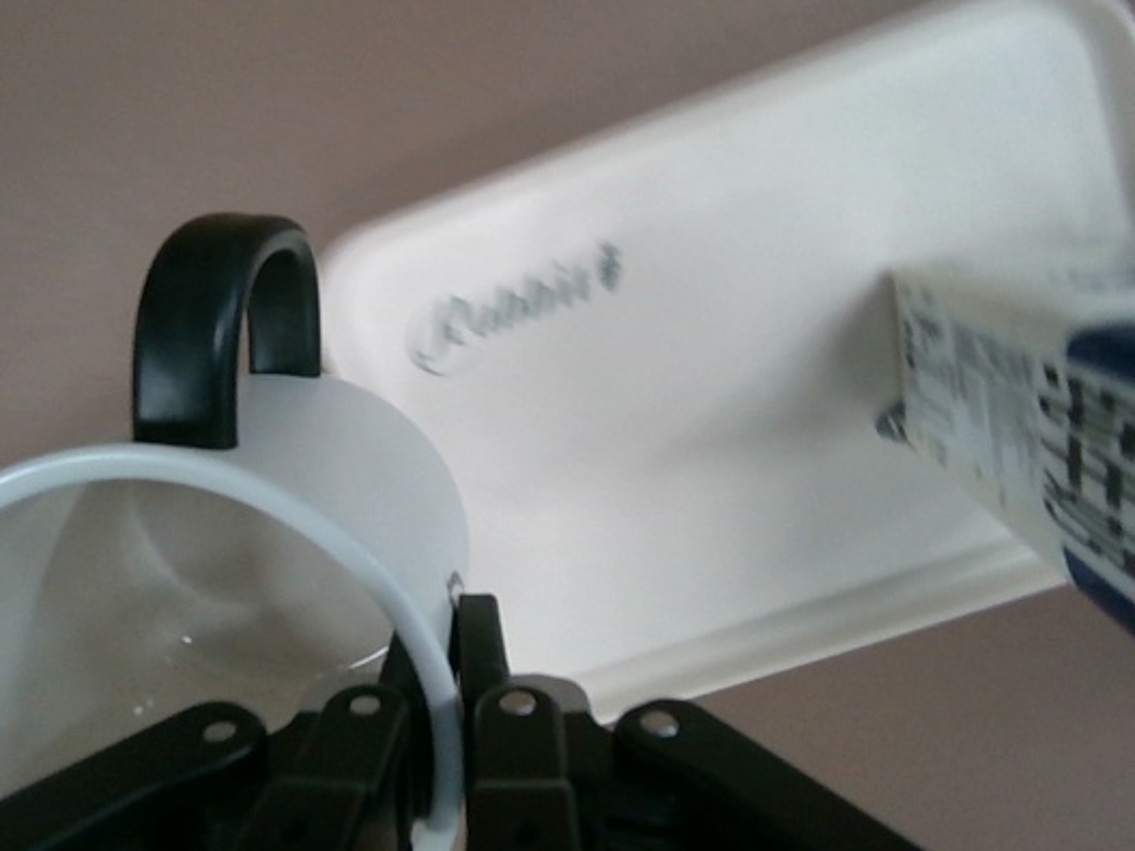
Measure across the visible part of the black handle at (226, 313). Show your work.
Physical size ≈ 3.8 cm
Edges: (226, 213), (226, 450)
Apparent size = 450 − 213 = 237 px
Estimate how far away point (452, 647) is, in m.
0.135
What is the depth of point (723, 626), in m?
0.340
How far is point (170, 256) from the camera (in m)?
0.125
